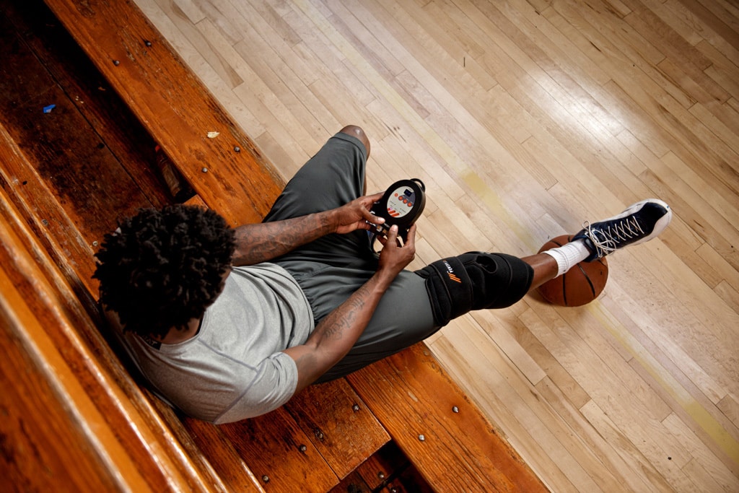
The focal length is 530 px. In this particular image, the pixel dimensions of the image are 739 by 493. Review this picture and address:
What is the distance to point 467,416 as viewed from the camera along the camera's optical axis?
152 centimetres

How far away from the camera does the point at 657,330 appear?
6.55 feet

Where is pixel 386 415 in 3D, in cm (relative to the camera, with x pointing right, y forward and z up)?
(5, 150, -47)

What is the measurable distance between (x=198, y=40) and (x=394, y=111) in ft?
2.99

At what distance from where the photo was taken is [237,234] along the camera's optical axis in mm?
1429

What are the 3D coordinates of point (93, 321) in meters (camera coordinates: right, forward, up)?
(-0.57, 1.10, -0.15)

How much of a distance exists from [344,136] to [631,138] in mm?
1304

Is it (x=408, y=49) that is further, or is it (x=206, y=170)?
(x=408, y=49)

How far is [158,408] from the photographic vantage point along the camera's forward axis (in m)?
1.17

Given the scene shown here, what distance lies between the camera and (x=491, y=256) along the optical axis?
5.19ft

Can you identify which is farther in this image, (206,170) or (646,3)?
(646,3)

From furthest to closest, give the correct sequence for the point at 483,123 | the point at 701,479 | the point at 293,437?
the point at 483,123
the point at 701,479
the point at 293,437

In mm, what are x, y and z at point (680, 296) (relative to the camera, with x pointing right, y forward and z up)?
(1179, 2027, -189)

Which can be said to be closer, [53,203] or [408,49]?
[53,203]

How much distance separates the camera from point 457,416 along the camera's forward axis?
1.51 metres

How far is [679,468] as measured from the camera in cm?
186

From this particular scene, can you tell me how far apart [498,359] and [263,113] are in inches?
53.9

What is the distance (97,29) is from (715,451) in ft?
8.47

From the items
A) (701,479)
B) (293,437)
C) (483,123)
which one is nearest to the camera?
(293,437)

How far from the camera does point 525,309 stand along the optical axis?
2.02 meters

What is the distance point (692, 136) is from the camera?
222 cm

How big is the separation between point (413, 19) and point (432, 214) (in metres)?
0.93

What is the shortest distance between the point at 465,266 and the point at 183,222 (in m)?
0.84
